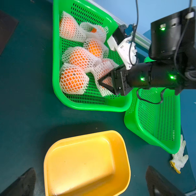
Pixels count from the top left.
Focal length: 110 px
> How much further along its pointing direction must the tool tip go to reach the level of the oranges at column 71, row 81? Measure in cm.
24.0 cm.
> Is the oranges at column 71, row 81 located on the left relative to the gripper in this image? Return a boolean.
true
